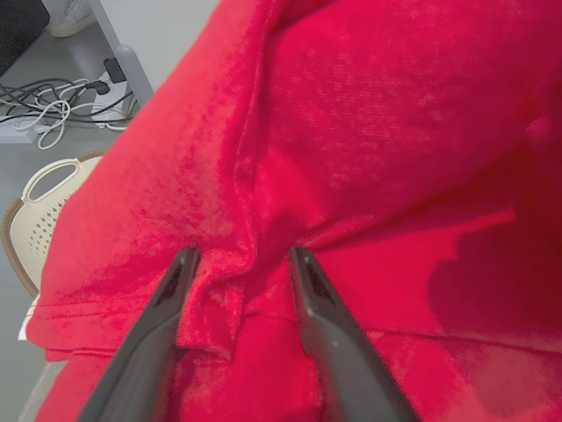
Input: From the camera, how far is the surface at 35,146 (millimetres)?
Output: 858mm
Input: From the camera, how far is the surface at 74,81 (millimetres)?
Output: 1023mm
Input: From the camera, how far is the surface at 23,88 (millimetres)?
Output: 1014mm
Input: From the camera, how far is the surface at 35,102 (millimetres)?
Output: 960mm
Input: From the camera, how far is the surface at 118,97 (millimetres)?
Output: 900mm
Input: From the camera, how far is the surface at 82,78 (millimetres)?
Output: 1018mm
